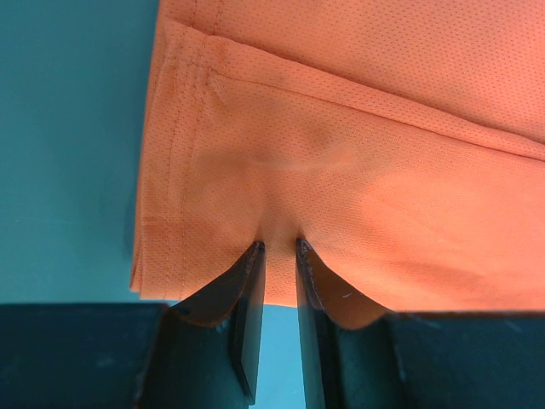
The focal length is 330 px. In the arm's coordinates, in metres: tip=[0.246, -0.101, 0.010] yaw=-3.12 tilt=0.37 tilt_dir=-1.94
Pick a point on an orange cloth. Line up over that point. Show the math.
Orange cloth: at (370, 129)
Going straight down, the gripper lands at: (278, 247)
Error right in the picture ≈ 0.032 m
Error up in the picture ≈ 0.055 m
Picture right, in the arm's axes = (cos(yaw), sin(yaw)) = (cos(-3.12), sin(-3.12)) = (-1.000, -0.022)
Picture up, in the arm's axes = (-sin(yaw), cos(yaw)) = (0.022, -1.000)
Move = error right × picture right + error up × picture up = 0.032 × (-1.000, -0.022) + 0.055 × (0.022, -1.000) = (-0.031, -0.056) m
Goal = tip + move = (0.246, -0.101) + (-0.031, -0.056) = (0.215, -0.157) m
Length of the move = √((-0.031)² + (-0.056)²) = 0.064 m
Lined up before the move (within 0.02 m)? 0.064 ≥ 0.02, so no
